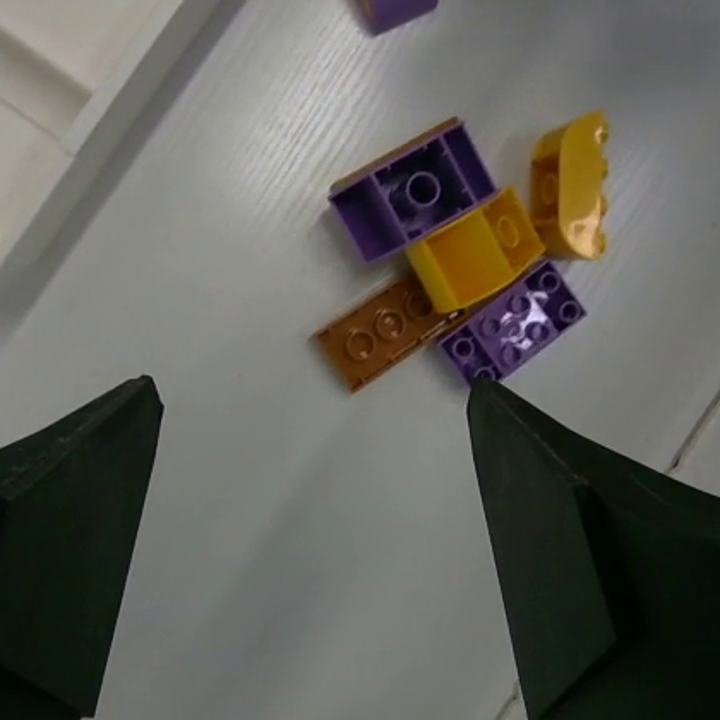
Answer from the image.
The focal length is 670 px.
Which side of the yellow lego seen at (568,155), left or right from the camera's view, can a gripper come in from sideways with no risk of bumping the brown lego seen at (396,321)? right
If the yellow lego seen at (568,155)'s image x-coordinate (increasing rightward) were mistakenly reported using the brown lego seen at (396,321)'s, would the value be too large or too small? too small
